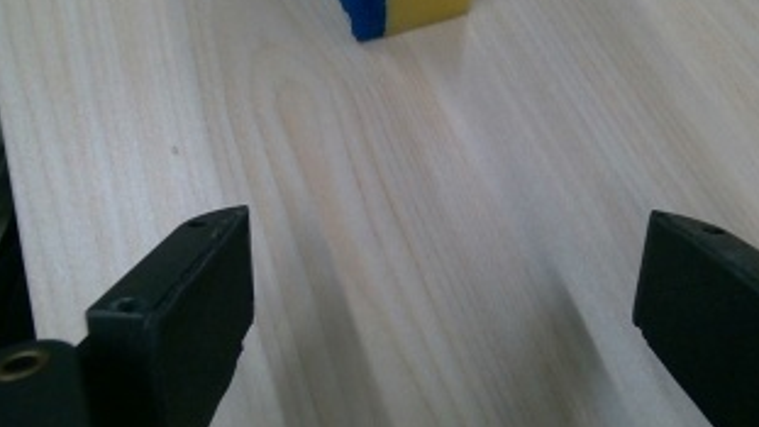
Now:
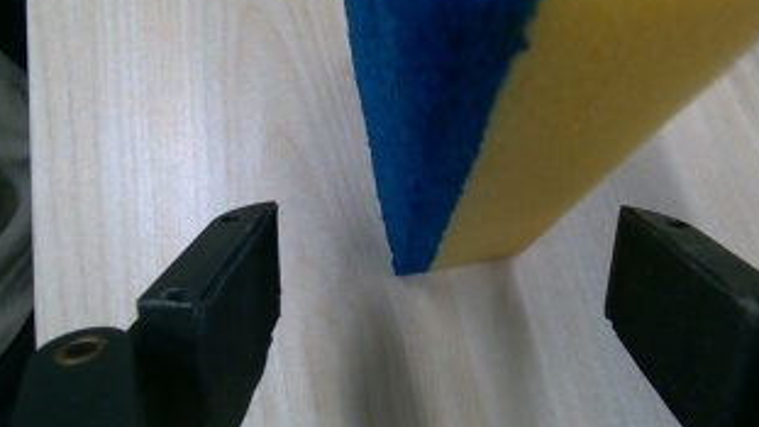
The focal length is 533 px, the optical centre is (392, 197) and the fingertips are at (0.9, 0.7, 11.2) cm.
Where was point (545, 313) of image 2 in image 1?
[512, 77]
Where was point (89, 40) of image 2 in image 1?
out of view
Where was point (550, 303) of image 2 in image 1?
[514, 67]
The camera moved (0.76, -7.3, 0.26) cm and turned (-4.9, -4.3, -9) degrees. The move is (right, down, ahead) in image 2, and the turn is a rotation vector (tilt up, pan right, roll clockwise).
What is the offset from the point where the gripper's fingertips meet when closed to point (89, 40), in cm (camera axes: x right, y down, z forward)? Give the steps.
In image 1: out of view, so can't triangulate
Depth by eye ~ 15.8 cm
Right of the camera = (x - centre x) * depth / focal length = (89 - 392) * 15.8 / 533 = -9.0 cm
Down from the camera = (y - centre y) * depth / focal length = (40 - 197) * 15.8 / 533 = -4.7 cm
Offset = (right, down, depth) - fingertips = (-9.0, -4.7, 15.8) - (0.9, 0.7, 11.2) = (-9.9, -5.4, 4.6) cm
Between the fingers? no
